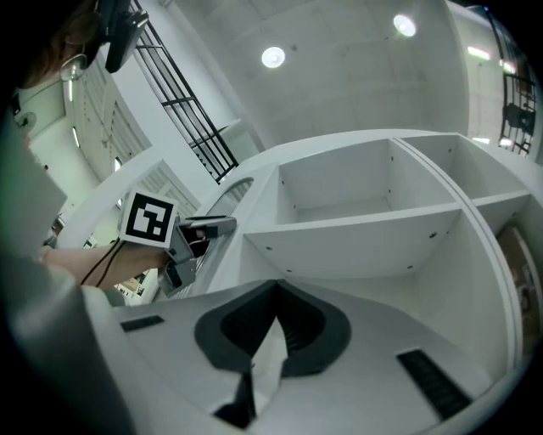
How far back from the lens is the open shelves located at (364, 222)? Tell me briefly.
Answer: 0.161 metres from the camera.
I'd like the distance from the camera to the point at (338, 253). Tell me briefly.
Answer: Looks like 0.229 metres.
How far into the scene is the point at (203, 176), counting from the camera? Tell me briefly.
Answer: Looks like 1.629 metres.
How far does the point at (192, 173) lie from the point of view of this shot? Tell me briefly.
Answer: Its depth is about 1.486 metres.
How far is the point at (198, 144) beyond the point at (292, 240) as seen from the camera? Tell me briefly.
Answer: Estimated 1.566 metres.
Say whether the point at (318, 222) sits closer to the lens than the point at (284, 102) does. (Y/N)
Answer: Y.
